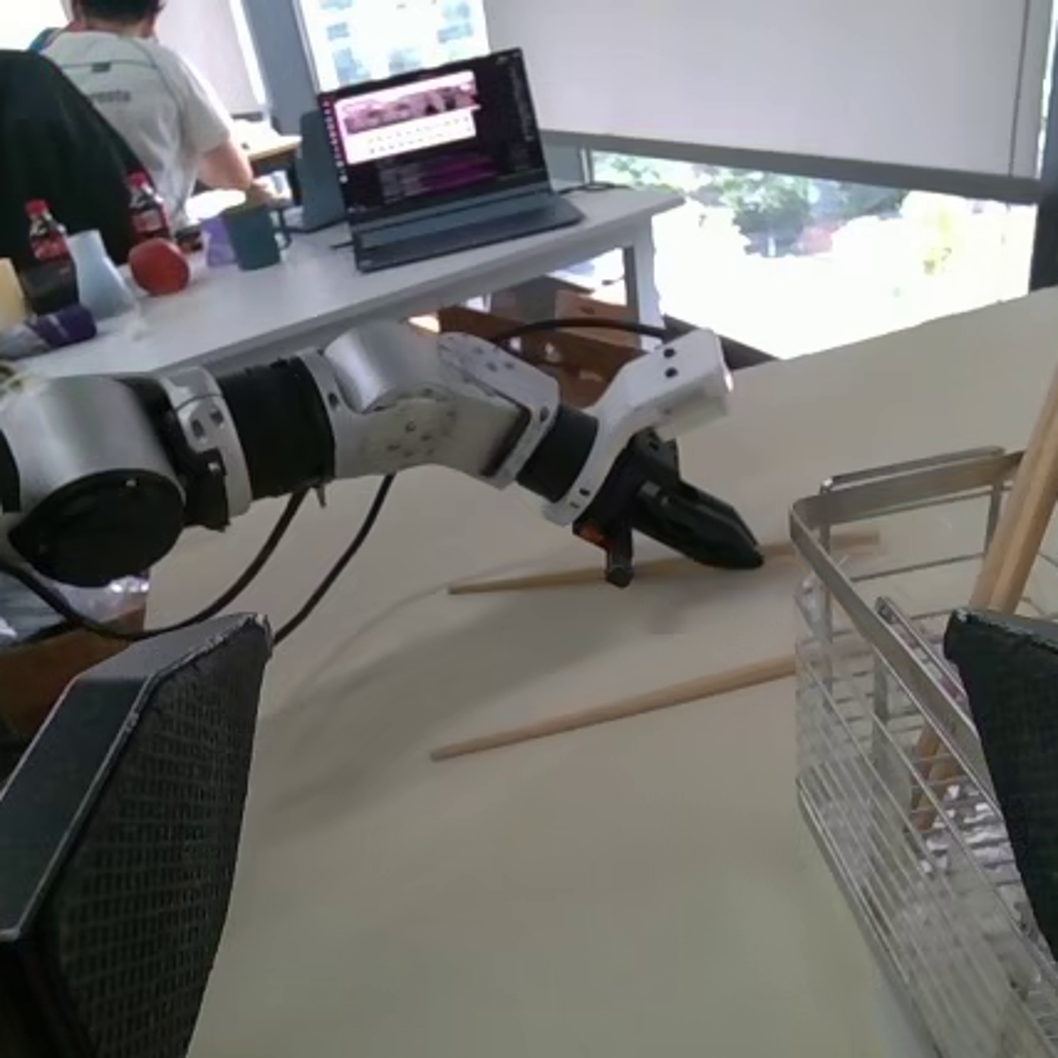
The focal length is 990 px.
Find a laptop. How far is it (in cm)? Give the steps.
Position in the image: (439, 162)
Edges: (340, 184), (538, 138)
Apparent size = sqrt((538 - 340)^2 + (184 - 138)^2) = 203 px
Real size ≈ 29.9 cm
Depth = focal length * real size / apparent size = 990 * 29.9 / 203 = 145.8 cm
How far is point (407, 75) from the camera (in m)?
1.41
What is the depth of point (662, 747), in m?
0.42
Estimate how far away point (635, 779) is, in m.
0.41
